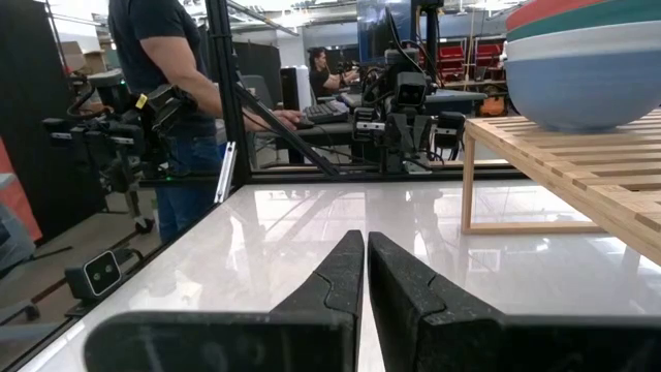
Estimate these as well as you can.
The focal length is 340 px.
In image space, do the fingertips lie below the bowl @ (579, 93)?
yes

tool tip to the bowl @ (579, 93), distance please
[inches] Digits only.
12.3

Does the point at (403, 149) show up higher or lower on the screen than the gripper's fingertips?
higher

